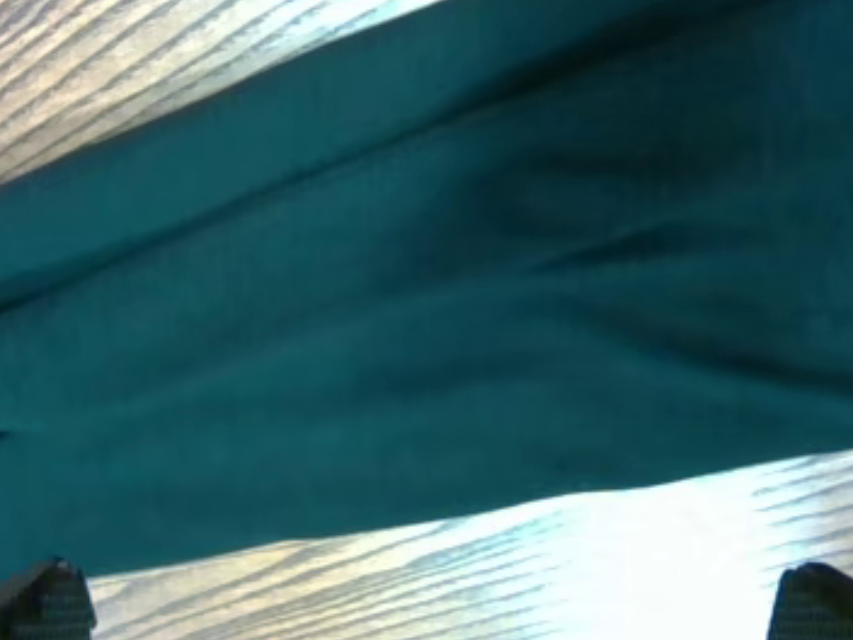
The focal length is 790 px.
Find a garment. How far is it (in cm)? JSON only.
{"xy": [563, 246], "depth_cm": 27.3}
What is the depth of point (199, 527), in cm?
36.0
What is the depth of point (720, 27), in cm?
23.7
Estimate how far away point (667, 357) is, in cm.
28.2
